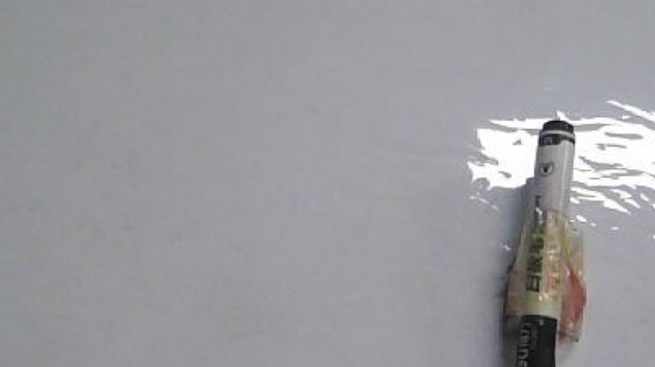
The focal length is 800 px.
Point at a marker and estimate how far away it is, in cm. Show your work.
Location: (544, 238)
Edges: (519, 300), (560, 302)
Span in the image = √((560 - 519)² + (302 - 300)²) = 41 px
Actual span ≈ 1.5 cm
Depth = focal length · actual span / span in the image = 800 · 1.5 / 41 = 29.3 cm
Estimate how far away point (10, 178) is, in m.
0.328
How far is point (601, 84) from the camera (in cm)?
35.5
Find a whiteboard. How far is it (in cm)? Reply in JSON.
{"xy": [218, 116], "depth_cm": 34.3}
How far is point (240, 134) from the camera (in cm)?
34.0
